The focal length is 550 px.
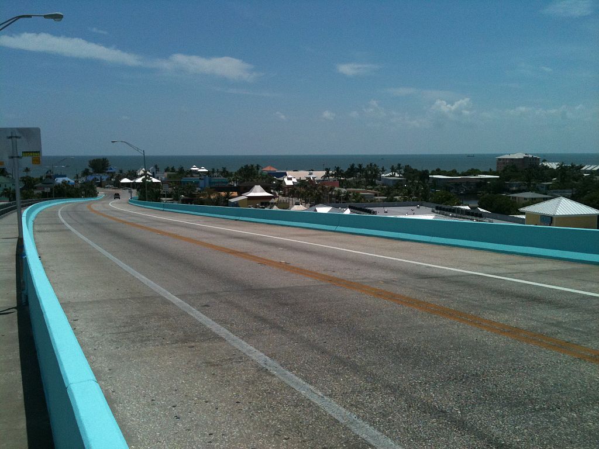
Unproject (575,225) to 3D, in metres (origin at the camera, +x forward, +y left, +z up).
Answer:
(32.97, -16.67, -0.05)

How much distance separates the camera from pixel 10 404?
6.30 m

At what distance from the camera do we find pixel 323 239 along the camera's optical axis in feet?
62.4

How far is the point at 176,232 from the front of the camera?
22703 millimetres

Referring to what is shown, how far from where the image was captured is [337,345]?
6.78 meters

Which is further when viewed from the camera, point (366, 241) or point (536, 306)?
point (366, 241)

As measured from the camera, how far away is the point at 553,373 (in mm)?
5762

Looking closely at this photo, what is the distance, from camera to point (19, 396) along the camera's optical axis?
6.52m

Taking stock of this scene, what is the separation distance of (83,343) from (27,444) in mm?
1878

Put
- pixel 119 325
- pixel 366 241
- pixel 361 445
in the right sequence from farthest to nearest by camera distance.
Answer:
pixel 366 241
pixel 119 325
pixel 361 445

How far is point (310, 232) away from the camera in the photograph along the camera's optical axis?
21.9 metres

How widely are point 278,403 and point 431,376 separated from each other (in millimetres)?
1688

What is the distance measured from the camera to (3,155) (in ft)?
39.5

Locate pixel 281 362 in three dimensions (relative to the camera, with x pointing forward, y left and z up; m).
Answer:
(6.23, 0.20, -1.57)

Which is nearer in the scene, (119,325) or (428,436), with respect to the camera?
(428,436)

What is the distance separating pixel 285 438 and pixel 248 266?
870cm

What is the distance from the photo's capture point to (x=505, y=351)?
21.2 ft

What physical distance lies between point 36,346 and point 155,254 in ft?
26.3

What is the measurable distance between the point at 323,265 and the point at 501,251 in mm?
4770

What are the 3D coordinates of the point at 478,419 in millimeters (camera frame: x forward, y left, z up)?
(4746, -1552, -1694)

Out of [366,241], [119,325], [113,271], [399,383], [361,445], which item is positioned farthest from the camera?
[366,241]

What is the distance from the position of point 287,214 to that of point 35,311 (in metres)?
18.9

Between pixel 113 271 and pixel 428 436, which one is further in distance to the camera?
pixel 113 271
